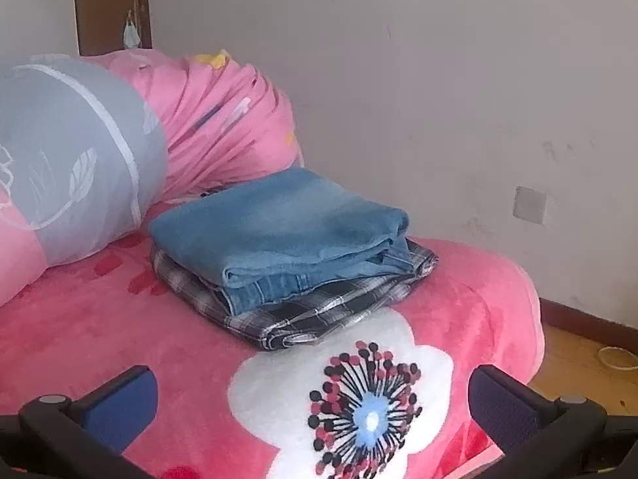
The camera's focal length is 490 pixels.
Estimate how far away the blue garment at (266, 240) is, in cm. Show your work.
Real size ~ 22.6 cm
Endpoints: (176, 262), (398, 209)
Size in pixels = sqrt((398 - 176)**2 + (262 - 209)**2) = 228 px
Depth = focal length * real size / size in pixels = 490 * 22.6 / 228 = 48.6 cm
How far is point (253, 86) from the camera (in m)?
0.720
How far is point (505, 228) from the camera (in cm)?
114.9
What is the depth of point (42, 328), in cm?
44.9
